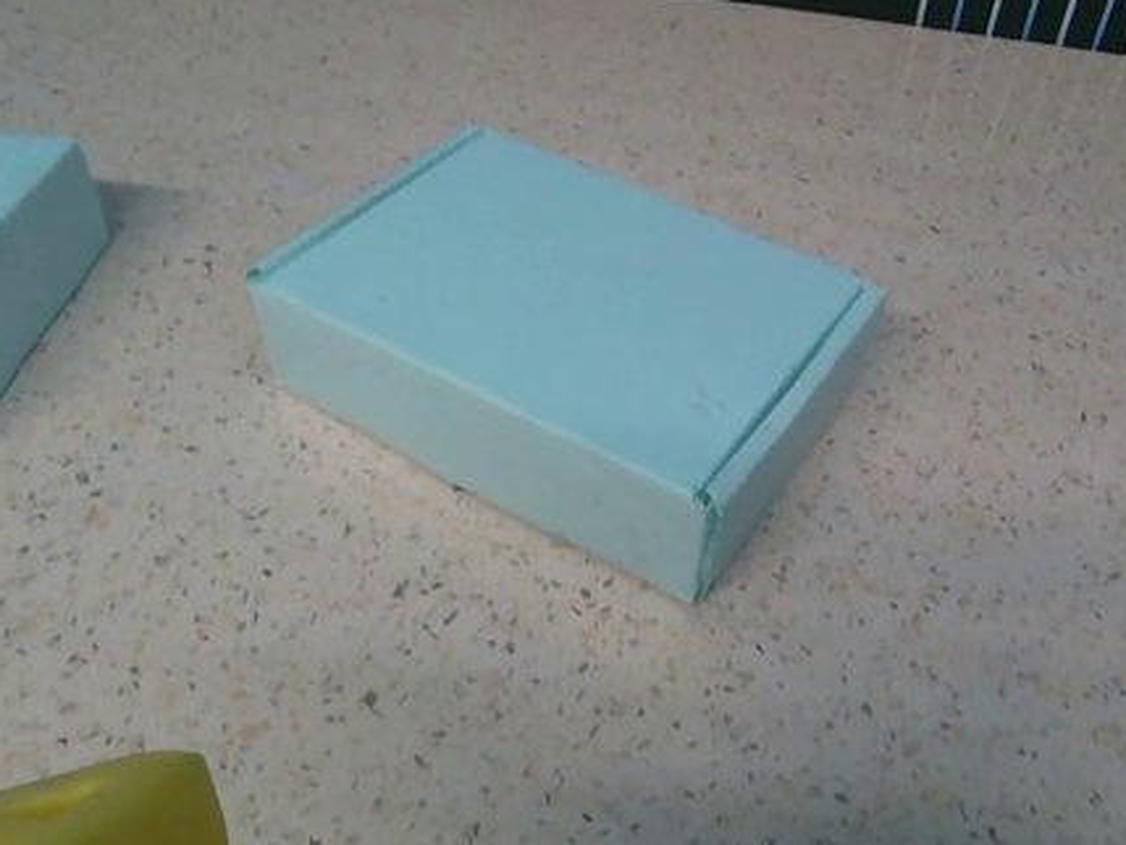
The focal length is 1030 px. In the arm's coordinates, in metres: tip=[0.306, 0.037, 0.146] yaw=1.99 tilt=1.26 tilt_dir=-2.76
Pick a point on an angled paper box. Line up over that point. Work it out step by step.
Angled paper box: at (565, 350)
Where the gripper would land: below the picture
Offset right in the picture ≈ -0.032 m
Offset up in the picture ≈ 0.166 m
Picture right, in the arm's axes = (cos(yaw), sin(yaw)) = (cos(1.99), sin(1.99)) = (-0.407, 0.913)
Picture up, in the arm's axes = (-sin(yaw), cos(yaw)) = (-0.913, -0.407)
Move = offset right × picture right + offset up × picture up = -0.032 × (-0.407, 0.913) + 0.166 × (-0.913, -0.407) = (-0.139, -0.097) m
New position = tip + move = (0.306, 0.037) + (-0.139, -0.097) = (0.167, -0.060) m
Length of the move = √((-0.139)² + (-0.097)²) = 0.169 m
Lined up already (within 0.02 m)? 0.169 ≥ 0.02, so no
